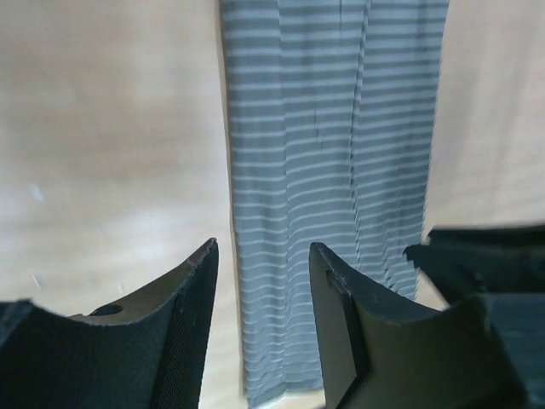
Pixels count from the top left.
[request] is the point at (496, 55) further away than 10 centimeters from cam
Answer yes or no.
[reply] Yes
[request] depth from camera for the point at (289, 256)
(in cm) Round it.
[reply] Around 26 centimeters
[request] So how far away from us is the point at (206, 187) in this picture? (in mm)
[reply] Around 223 millimeters
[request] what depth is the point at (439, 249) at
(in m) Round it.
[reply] Around 0.25 meters
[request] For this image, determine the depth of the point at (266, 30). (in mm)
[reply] Around 208 millimeters
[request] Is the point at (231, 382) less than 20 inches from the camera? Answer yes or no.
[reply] Yes
